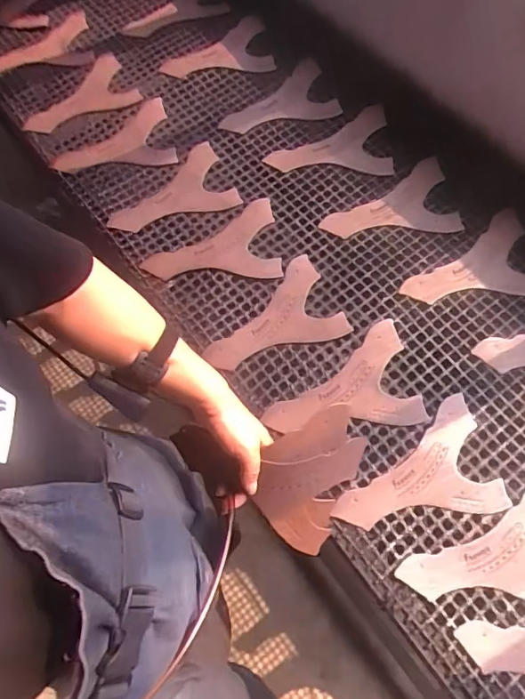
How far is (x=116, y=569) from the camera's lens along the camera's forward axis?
350 mm

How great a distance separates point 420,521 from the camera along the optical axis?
0.640 meters

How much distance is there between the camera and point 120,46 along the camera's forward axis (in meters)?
1.005

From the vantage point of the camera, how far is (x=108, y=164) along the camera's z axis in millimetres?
885

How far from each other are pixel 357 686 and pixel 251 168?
116.1cm

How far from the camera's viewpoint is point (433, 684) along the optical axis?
3.711 ft

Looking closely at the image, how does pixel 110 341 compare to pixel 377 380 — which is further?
pixel 377 380

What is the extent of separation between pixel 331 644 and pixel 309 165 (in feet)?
3.547

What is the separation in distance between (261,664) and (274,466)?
887 millimetres

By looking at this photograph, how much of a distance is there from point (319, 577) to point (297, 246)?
85.3cm

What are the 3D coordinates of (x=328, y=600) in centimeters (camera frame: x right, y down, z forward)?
(16.2, 61.5, 122.0)

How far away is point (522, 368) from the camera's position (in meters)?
0.707

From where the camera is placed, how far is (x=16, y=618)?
0.249 meters

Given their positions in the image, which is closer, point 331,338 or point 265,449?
point 265,449

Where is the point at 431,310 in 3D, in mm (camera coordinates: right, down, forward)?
(251, -58, 743)

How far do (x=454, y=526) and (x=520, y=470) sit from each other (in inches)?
4.70

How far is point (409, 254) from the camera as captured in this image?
2.571 feet

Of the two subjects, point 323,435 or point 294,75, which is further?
point 294,75

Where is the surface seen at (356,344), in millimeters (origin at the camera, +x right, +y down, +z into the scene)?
(137, -7, 727)

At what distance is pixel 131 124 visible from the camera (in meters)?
0.929

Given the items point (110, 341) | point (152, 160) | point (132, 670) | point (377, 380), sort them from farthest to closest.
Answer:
point (152, 160) > point (377, 380) > point (110, 341) > point (132, 670)

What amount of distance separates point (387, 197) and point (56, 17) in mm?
797

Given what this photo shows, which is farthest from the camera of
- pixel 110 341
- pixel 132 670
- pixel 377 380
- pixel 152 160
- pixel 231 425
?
pixel 152 160
